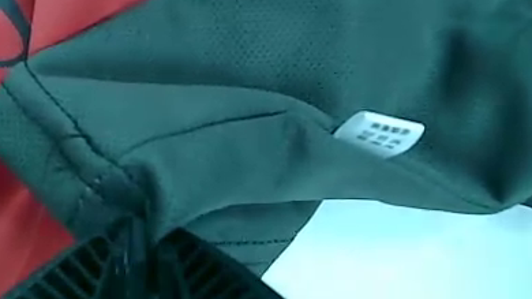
Operator: Do you know how wide the small white tag at (379, 131) is? Use cm. Answer in JSON.
Robot: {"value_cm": 1.1}
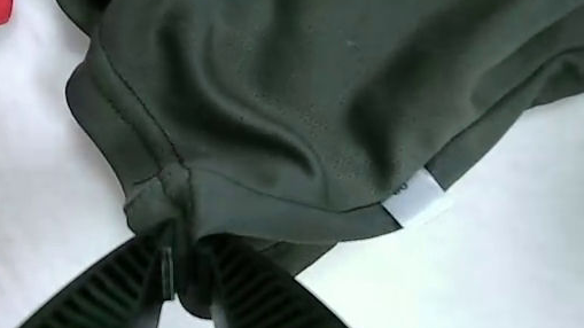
Operator: Do you know how wide the white label at (420, 201) is? Use cm. Answer in JSON.
Robot: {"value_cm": 1.7}
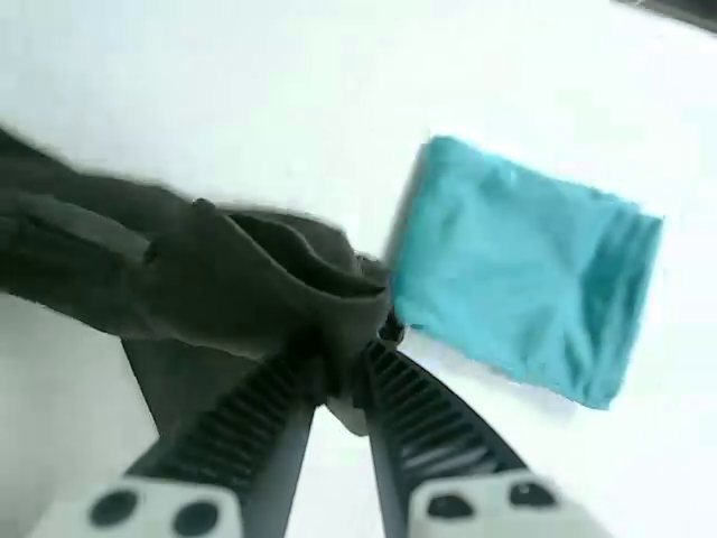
Operator: Do you know how wide the folded teal shirt at (521, 269) is? Use cm. Answer in JSON.
Robot: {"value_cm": 16.5}
